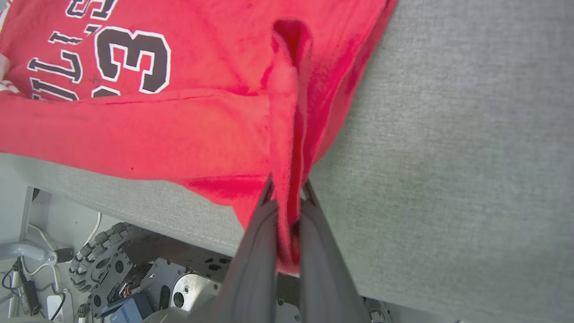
> I want to know how far the surface at <133, 139> is from the camera. (in centimeters) Number only.
14.9
> I want to know how far the surface at <183, 140> is from the camera. (in centimeters) Number only.
14.1
> I want to know how far the surface at <72, 72> is from the camera. (in centimeters) Number only.
18.1
> I want to know how far the surface at <197, 76> is from the camera. (in centimeters) Number only.
14.6
> I want to know how far the surface at <518, 300> is from the camera. (in centimeters) Number only.
10.2
> I want to know how far the surface at <400, 139> is from the camera. (in centimeters) Number only.
11.4
> Can you measure the surface at <518, 300> to the surface at <455, 37>? (in centimeters) Number only.
13.5
> How far do you reckon the surface at <400, 139> is from the surface at <133, 139>? (in centimeters) Number only.
16.9
